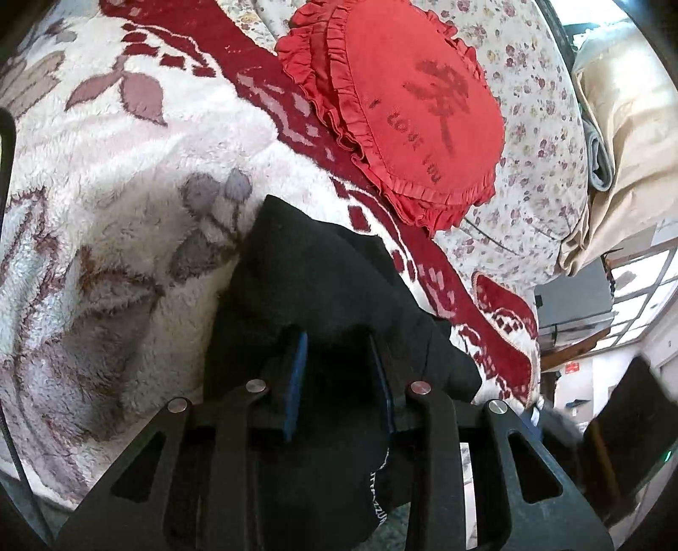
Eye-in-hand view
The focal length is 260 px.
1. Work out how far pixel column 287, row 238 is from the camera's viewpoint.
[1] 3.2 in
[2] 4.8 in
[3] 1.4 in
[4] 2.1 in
2
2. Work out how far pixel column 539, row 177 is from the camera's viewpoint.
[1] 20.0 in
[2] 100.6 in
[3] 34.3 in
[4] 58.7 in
1
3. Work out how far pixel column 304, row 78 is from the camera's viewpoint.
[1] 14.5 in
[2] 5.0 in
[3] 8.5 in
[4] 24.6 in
3
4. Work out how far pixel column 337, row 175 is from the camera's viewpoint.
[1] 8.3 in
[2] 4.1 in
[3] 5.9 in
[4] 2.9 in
1
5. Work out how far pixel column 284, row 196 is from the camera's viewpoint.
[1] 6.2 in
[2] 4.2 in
1
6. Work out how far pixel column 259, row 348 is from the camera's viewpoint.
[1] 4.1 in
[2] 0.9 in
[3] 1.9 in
1
